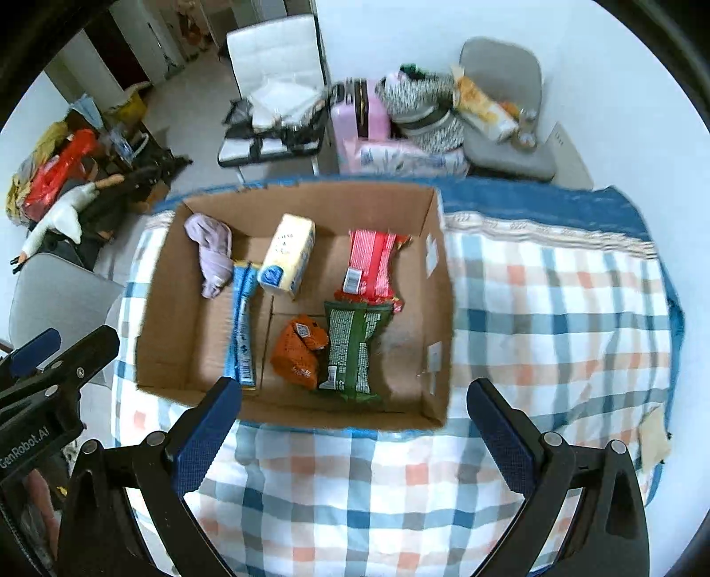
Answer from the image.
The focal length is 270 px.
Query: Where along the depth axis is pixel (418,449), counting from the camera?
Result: 279 mm
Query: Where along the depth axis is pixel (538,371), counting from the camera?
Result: 294 mm
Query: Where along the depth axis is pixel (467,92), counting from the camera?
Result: 721 mm
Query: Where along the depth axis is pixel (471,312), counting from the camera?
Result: 325 mm
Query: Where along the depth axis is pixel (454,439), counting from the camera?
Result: 276 mm
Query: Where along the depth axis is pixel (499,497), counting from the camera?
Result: 251 mm
